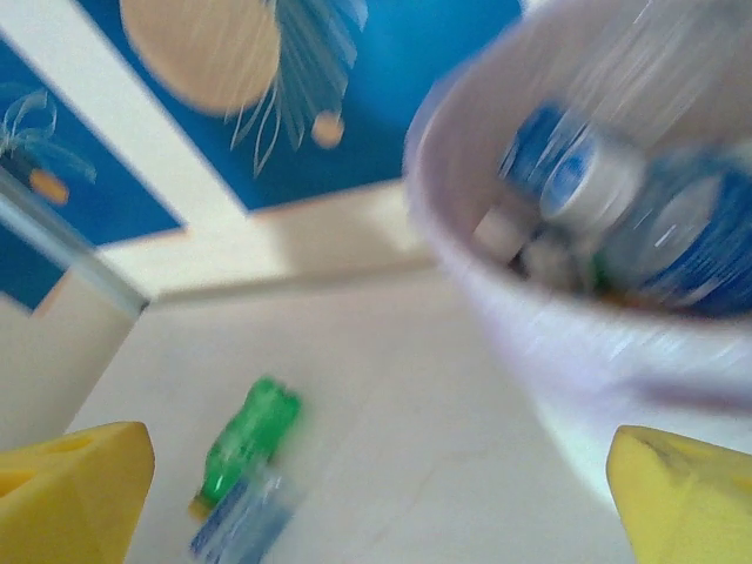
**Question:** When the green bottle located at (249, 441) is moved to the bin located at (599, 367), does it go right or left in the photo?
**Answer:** right

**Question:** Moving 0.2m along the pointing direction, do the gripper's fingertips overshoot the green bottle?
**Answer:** no

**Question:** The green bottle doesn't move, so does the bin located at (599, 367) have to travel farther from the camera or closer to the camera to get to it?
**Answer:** farther

